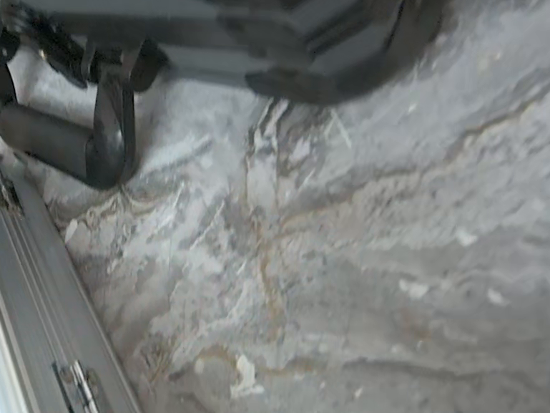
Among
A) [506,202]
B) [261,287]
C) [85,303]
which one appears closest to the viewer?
[506,202]

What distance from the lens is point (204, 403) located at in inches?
7.23

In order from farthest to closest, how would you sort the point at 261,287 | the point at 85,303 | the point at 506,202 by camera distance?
the point at 85,303 > the point at 261,287 > the point at 506,202

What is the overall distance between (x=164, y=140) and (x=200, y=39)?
7.2 cm

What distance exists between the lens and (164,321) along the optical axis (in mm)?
203

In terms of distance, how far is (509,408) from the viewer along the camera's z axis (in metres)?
0.154

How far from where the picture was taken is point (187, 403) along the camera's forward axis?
7.33 inches

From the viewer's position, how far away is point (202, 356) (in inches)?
7.53

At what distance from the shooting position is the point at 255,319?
0.188 meters

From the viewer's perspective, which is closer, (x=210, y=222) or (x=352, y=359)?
(x=352, y=359)

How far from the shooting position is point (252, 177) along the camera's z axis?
20.8cm

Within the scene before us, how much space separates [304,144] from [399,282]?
0.197ft

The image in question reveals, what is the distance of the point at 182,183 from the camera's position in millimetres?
223

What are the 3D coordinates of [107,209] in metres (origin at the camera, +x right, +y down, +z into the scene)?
(-0.086, 0.001, 0.238)

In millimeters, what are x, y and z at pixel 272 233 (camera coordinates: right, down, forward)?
(-2, 10, 197)

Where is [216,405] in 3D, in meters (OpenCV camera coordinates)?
(-0.022, 0.070, 0.182)

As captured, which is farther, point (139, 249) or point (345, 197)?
point (139, 249)

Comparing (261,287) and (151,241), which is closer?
(261,287)

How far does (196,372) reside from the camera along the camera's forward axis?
18.9cm

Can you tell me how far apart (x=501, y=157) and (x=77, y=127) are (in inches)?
6.97

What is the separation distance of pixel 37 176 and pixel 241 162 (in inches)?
5.63

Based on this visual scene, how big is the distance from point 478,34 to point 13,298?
18.7 centimetres

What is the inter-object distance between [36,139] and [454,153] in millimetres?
200
